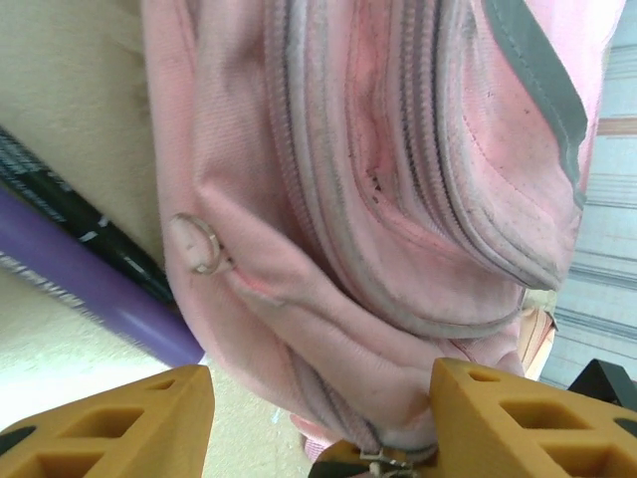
Is the purple pen near (91, 289) down or up from the black pen near (69, 213), going by the image? Answer in JSON.
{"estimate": "down"}

Would the purple pen near (91, 289) need to move right or left in this photo to end up aligned with the gripper? Answer in JSON.
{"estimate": "right"}

which way should the black pen near (69, 213) move sideways to be horizontally centered in the image? one word please. Answer in JSON.
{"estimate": "right"}

